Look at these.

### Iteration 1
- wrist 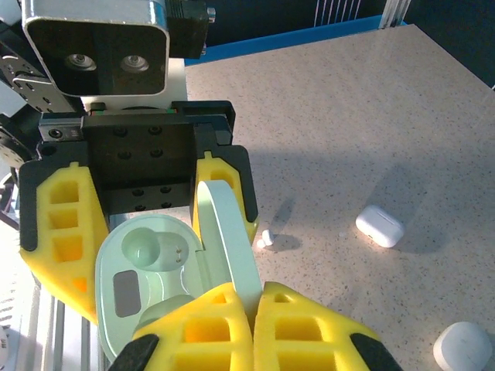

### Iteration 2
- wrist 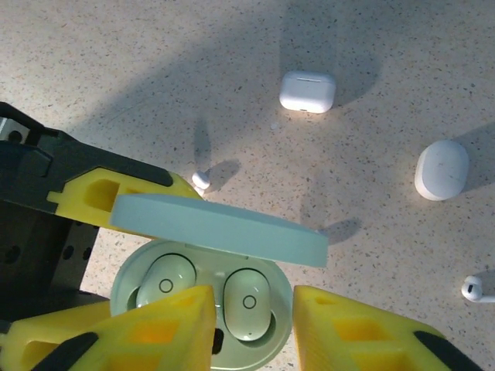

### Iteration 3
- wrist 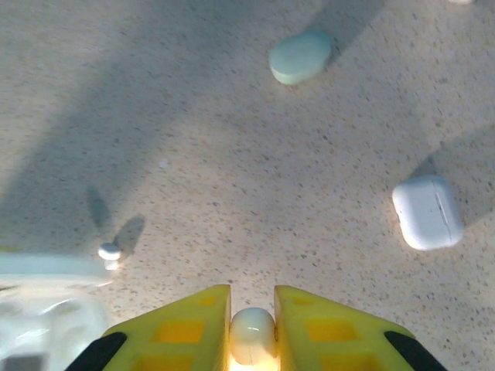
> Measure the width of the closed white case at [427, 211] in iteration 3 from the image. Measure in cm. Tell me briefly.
Probably around 4.4 cm.
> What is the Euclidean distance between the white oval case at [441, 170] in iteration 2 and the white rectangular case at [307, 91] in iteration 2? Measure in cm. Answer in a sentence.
I get 15.3 cm.
